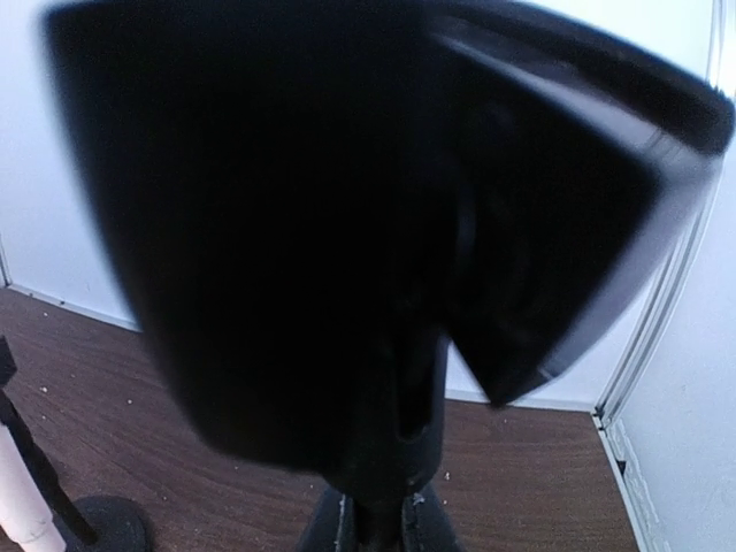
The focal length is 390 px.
In the real scene, the surface at (559, 447) and the surface at (105, 376) are separated by 23.9 inches, point to point.
In the real scene, the surface at (680, 63) and the surface at (657, 505) are separated by 21.5 inches, point to point.
In the real scene, the surface at (524, 504) and the surface at (614, 404) are separated by 10.1 inches, point to point.
Of the surface at (657, 505) and the surface at (614, 404), the camera is closer to the surface at (657, 505).
Judging by eye, the surface at (524, 504) is 13.7 inches from the camera.
In the depth comparison of the surface at (673, 515) and the surface at (105, 376), the closer one is the surface at (673, 515).
In camera coordinates, the surface at (680, 63) has a depth of 12.7 inches.
The depth at the surface at (559, 447) is 16.7 inches.
